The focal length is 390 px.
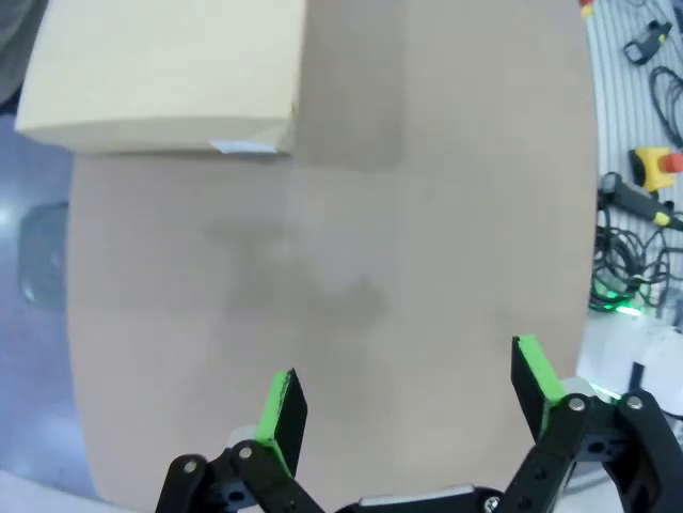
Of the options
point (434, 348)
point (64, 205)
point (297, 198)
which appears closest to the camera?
point (297, 198)

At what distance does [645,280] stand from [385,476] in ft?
1.665

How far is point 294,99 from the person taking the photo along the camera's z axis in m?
0.239

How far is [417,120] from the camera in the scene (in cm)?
37.2

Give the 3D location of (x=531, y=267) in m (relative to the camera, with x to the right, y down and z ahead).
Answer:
(0.213, 0.005, 0.404)

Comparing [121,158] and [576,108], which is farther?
[576,108]

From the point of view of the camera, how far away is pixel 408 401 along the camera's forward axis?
39.6 cm

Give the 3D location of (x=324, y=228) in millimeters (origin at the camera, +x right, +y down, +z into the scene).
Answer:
(-17, -33, 367)

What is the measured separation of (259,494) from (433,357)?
34.2 cm

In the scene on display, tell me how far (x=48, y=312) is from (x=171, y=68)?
4.573 feet

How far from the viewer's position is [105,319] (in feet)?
1.124

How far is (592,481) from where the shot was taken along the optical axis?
4.962 feet

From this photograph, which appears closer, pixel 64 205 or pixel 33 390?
pixel 64 205

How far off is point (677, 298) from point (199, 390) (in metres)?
0.868

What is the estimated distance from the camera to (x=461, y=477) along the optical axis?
16.47 inches

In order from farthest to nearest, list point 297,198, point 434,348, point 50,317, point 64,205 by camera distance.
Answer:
point 50,317 → point 64,205 → point 434,348 → point 297,198

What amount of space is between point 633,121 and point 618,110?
0.046 metres

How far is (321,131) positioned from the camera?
14.15 inches

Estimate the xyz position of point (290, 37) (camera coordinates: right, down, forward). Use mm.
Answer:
(-36, -155, 234)

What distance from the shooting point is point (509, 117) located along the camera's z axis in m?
0.386

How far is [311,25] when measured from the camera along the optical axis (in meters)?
0.349

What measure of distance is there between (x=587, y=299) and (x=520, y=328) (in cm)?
11.0

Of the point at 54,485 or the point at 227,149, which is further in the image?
the point at 54,485
